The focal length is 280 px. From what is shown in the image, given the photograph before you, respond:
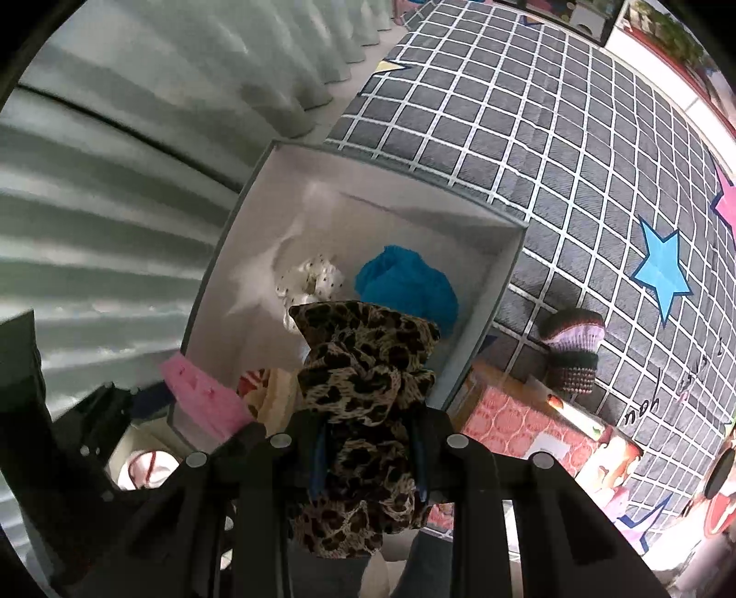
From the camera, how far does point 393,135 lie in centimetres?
26.8

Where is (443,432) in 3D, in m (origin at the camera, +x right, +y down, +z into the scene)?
(0.024, 0.039, 0.085)

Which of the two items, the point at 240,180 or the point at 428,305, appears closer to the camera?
the point at 428,305

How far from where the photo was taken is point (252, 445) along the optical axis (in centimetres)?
12.8

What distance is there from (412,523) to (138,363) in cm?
95.1

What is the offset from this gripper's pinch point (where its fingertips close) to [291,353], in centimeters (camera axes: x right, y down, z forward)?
(-8.4, 0.5, 15.7)

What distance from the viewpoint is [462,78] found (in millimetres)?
248

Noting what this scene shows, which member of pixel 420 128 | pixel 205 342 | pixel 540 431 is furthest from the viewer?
pixel 420 128

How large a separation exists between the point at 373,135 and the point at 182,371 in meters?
0.292

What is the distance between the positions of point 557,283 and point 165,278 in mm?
903

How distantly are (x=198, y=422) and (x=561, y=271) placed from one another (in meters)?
0.332

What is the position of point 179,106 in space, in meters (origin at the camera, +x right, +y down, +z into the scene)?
(-0.446, -0.483, 0.414)

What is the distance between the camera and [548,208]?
236mm

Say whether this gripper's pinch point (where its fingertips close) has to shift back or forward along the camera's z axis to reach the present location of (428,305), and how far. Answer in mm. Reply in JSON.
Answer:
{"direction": "forward", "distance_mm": 88}

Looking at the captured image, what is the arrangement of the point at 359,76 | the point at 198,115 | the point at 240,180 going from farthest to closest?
the point at 359,76 > the point at 240,180 > the point at 198,115

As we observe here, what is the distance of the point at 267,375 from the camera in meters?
0.243

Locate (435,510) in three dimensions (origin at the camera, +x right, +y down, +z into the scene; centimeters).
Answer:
(3.3, 9.9, 11.5)

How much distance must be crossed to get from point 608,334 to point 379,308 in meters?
0.273

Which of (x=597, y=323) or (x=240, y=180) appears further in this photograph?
(x=240, y=180)

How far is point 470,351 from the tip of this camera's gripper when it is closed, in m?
0.071

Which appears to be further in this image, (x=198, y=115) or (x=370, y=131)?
(x=198, y=115)

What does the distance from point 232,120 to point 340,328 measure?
78.4cm

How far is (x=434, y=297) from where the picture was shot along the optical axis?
0.711 ft

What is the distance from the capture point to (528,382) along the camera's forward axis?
233mm

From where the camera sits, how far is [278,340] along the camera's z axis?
0.952 ft

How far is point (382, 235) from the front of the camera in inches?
10.54

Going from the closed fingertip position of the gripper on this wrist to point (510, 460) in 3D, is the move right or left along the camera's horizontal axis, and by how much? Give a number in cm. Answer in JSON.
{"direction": "right", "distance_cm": 4.1}
